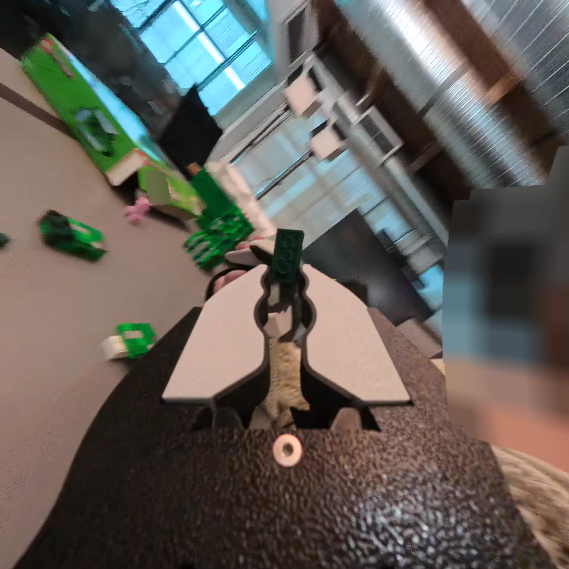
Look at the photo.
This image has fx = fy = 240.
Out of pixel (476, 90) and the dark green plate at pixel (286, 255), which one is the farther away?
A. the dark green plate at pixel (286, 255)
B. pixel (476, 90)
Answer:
B. pixel (476, 90)
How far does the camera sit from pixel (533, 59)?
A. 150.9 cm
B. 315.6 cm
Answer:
A. 150.9 cm
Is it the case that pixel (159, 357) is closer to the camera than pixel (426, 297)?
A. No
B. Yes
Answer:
B. Yes
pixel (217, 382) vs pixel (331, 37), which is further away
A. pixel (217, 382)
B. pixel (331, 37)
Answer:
B. pixel (331, 37)
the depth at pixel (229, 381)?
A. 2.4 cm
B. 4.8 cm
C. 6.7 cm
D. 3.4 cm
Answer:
C. 6.7 cm
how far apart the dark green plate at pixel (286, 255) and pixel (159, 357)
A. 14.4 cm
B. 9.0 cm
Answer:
B. 9.0 cm
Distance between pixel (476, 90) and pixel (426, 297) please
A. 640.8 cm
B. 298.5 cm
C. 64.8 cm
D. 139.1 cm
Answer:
B. 298.5 cm
